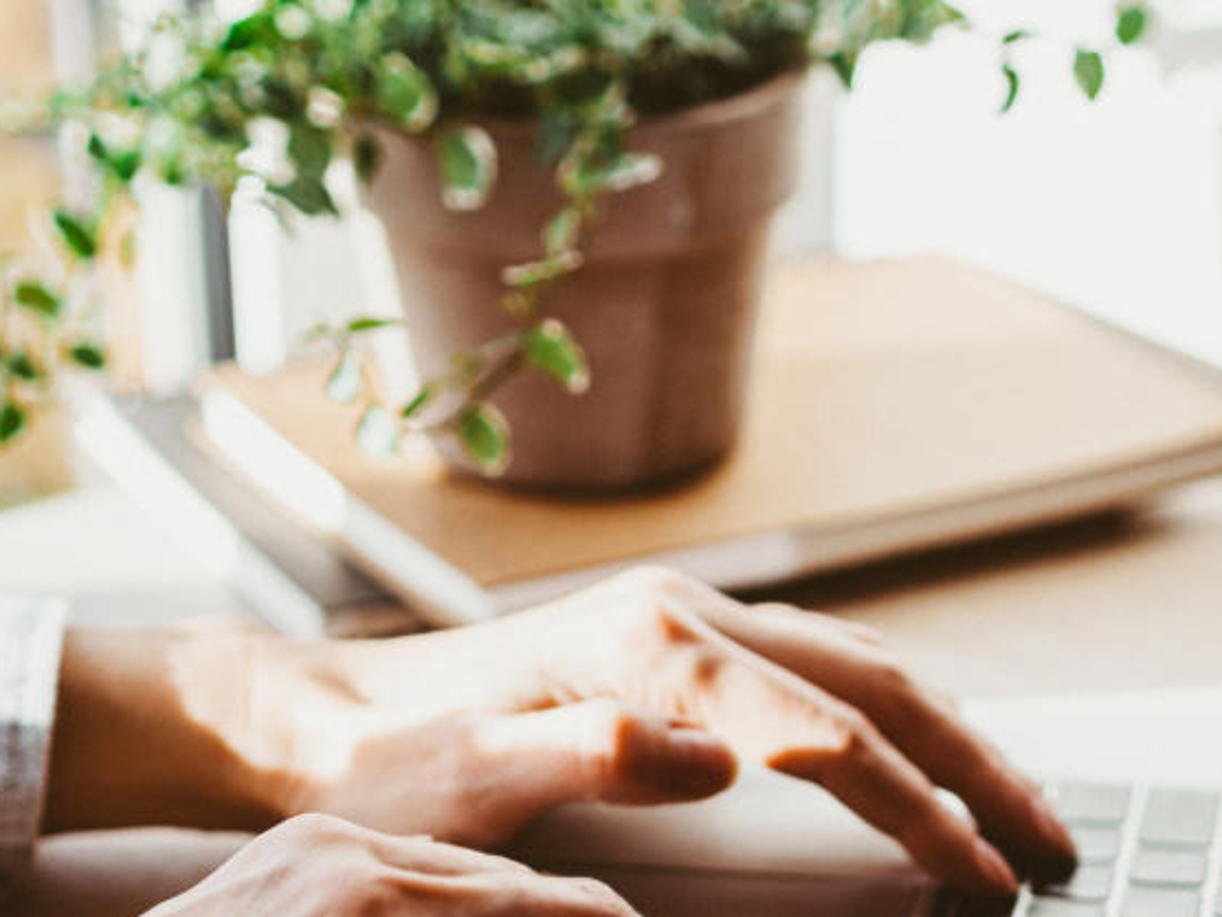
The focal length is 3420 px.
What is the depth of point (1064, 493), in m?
0.90
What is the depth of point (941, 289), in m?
1.02
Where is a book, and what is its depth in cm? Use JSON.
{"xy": [805, 462], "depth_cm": 89.1}
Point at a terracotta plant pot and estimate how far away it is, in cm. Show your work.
Location: (620, 291)
Edges: (418, 361), (792, 185)
Span in pixels = √((792 − 418)² + (361 − 185)²) = 413 px
Real span ≈ 10.1 cm
Depth = focal length × real span ÷ span in pixels = 3420 × 10.1 ÷ 413 = 83.6 cm
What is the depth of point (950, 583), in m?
0.89
